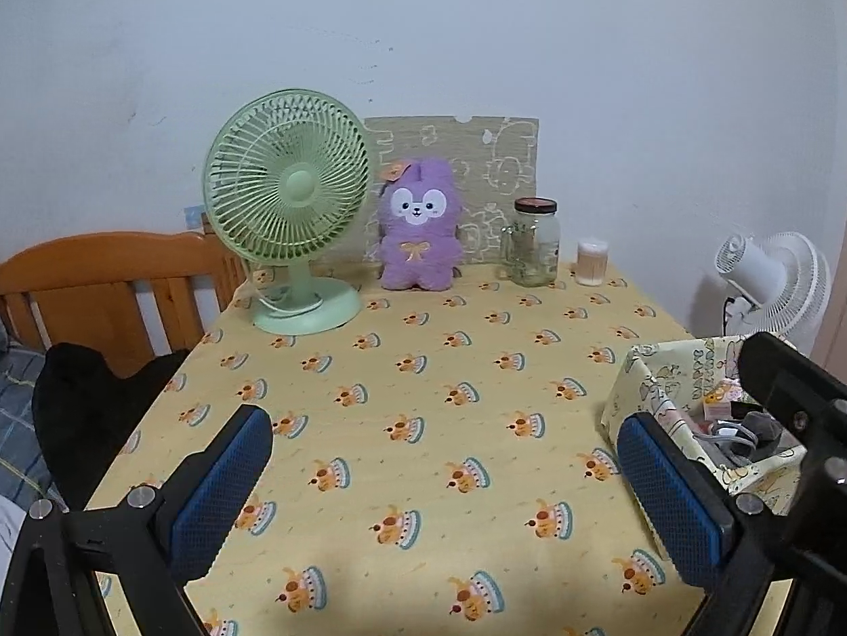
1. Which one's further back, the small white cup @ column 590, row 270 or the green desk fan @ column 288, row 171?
the small white cup
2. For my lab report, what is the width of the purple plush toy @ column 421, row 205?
5.0 inches
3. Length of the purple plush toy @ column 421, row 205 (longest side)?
8.8 inches
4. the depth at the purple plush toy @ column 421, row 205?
26.3 inches
